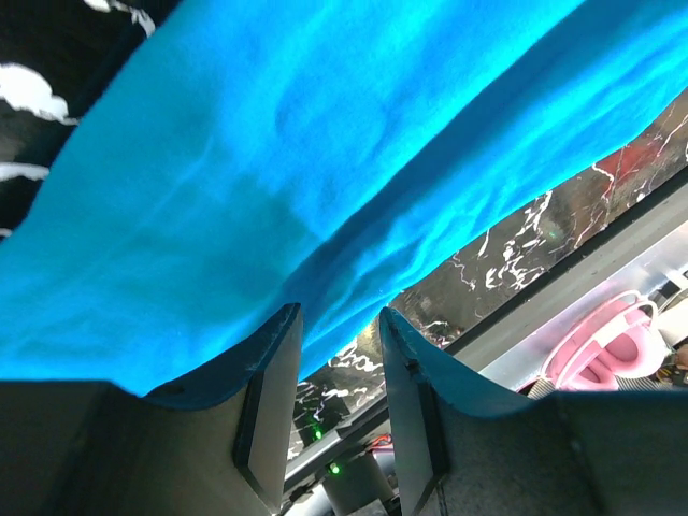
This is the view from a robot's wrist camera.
What depth would a depth sensor at the camera report for the spot at pixel column 253, row 216? (in inches) Reply in plain English.
Answer:
Along the camera's viewing axis, the spot at pixel column 253, row 216 is 4.9 inches out.
Is the spot at pixel column 338, row 127 farther from the camera than the spot at pixel column 229, row 358?
Answer:
yes
Where along the depth axis is the spot at pixel column 67, row 77, counting from the camera? (in inches) Reply in plain English.
Answer:
In camera coordinates, the spot at pixel column 67, row 77 has a depth of 3.3 inches.
The spot at pixel column 175, row 85 is how far from the camera? (in inches) Reply in plain English.
Answer:
The depth at the spot at pixel column 175, row 85 is 3.5 inches.
Q: distance between the spot at pixel column 119, row 254 and the spot at pixel column 253, row 216? (in inches) Reply in plain English.
Answer:
The spot at pixel column 119, row 254 and the spot at pixel column 253, row 216 are 1.5 inches apart.
